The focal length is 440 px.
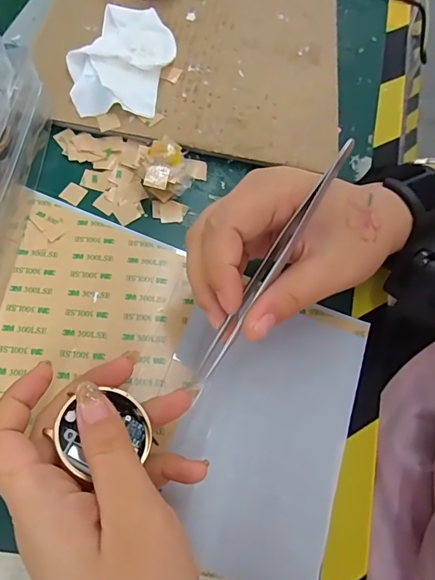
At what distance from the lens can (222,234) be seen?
0.201m

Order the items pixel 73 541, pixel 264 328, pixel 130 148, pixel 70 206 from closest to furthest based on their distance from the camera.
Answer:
pixel 73 541 → pixel 264 328 → pixel 70 206 → pixel 130 148

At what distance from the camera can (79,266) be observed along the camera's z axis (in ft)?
0.880

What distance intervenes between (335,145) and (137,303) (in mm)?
202

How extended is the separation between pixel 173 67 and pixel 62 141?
0.111 m

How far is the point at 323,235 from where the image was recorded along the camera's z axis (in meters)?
0.221

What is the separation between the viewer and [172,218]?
0.299 meters

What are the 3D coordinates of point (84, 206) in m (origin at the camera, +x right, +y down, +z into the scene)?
(-0.093, -0.059, 0.288)

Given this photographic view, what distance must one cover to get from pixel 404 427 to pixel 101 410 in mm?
259

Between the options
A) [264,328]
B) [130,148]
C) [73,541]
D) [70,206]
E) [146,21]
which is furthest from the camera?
[146,21]

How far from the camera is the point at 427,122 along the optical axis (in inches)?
60.06

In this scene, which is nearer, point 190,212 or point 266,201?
point 266,201

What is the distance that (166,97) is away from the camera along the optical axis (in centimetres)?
33.1

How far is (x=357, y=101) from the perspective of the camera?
0.386 meters

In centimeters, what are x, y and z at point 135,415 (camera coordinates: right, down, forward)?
(-4.1, 5.9, 20.6)

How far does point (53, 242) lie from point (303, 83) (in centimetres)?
24.6

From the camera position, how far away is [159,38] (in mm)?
346

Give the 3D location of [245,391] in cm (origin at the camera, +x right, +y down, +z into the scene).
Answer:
(1.3, 5.8, 26.2)

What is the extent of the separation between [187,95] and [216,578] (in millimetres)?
316

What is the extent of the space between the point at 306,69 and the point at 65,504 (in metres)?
0.369

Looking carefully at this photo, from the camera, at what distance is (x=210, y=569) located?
0.217 meters

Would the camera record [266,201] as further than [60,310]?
No

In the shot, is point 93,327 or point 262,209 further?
point 93,327
